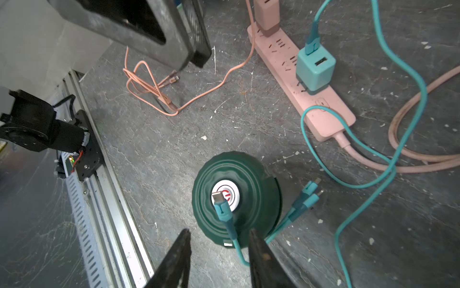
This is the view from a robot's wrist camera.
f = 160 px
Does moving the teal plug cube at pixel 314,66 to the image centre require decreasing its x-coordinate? yes
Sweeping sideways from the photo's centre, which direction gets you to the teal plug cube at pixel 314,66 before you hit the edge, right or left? right
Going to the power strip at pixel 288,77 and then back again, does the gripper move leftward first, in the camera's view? no
